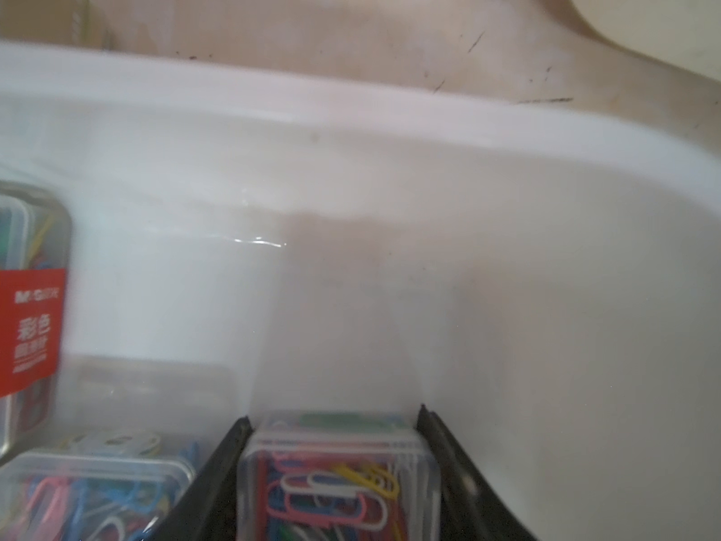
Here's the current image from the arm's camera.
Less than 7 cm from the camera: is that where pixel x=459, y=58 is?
Nope.
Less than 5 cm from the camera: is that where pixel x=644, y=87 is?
Nope.
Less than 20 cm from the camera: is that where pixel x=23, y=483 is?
Yep.
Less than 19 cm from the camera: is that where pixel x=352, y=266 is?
Yep.
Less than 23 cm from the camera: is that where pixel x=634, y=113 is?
Yep.
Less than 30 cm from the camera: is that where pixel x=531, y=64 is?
Yep.
